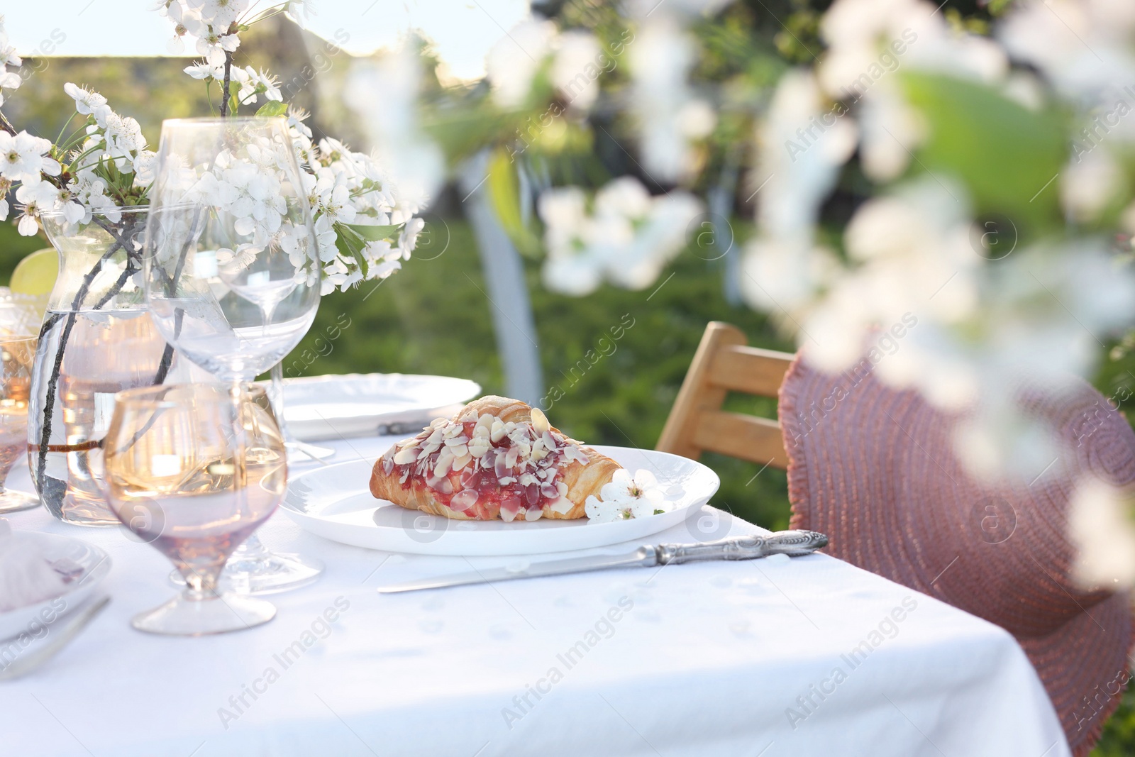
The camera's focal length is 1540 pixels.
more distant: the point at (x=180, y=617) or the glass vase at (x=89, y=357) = glass vase at (x=89, y=357)
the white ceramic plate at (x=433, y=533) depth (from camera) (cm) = 74.3
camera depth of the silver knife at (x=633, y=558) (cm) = 72.2
